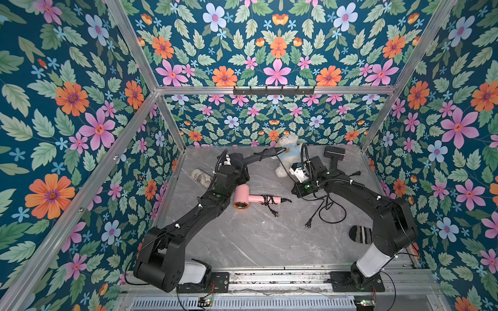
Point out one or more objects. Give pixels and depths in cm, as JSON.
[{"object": "black cord of pink dryer", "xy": [268, 199], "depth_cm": 93.9}, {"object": "black hook rail", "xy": [280, 92], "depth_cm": 94.0}, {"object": "black boxy hair dryer", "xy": [336, 153], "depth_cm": 112.2}]
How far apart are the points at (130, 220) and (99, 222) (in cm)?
15.3
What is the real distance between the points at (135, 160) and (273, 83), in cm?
73.4
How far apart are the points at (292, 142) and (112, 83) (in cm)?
86.0
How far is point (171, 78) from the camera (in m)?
0.91
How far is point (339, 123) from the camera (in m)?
1.13
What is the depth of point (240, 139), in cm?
122.0
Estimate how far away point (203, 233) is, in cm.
88.3
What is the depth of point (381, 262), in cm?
55.2
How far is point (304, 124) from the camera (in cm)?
112.8
